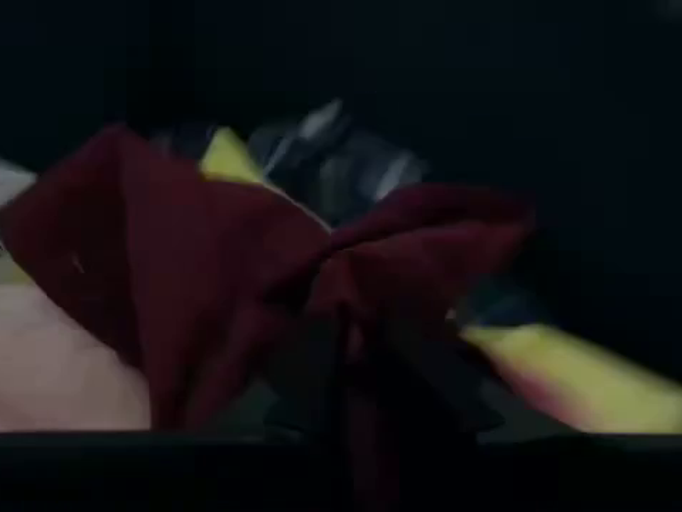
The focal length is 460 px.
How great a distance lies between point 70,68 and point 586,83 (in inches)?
7.63

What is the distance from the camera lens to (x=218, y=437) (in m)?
0.035

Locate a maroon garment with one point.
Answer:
(237, 285)

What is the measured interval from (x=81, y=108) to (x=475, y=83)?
6.39 inches

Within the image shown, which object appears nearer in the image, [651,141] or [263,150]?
[651,141]

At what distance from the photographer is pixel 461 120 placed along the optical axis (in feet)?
0.625

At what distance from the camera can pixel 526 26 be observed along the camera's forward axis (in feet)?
0.529

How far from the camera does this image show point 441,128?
0.647 feet

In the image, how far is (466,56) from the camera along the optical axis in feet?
0.566

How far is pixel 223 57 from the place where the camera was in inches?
8.52

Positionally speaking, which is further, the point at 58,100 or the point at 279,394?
the point at 58,100

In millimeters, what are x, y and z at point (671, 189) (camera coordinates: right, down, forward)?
(119, -24, 173)

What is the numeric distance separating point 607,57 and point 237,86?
156 mm

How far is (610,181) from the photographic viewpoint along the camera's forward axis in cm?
18.1

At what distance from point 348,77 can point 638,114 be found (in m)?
0.108

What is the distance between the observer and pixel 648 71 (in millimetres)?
154

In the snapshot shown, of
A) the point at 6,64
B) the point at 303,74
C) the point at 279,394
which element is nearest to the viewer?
the point at 279,394

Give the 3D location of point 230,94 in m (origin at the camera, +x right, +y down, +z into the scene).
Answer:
(-0.057, -0.083, 0.233)
